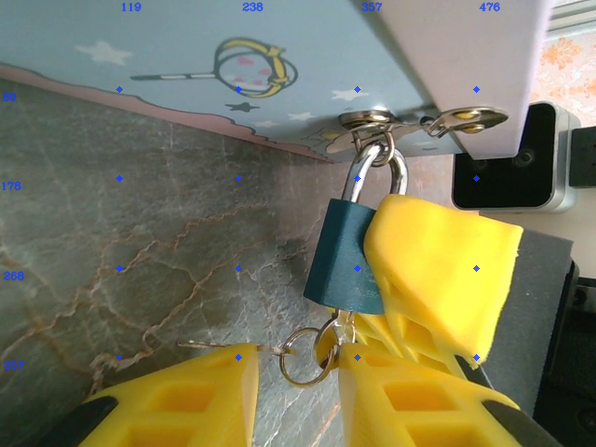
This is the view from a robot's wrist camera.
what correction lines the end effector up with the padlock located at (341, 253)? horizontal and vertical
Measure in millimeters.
right 9; up 30
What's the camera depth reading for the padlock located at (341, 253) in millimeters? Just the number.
82
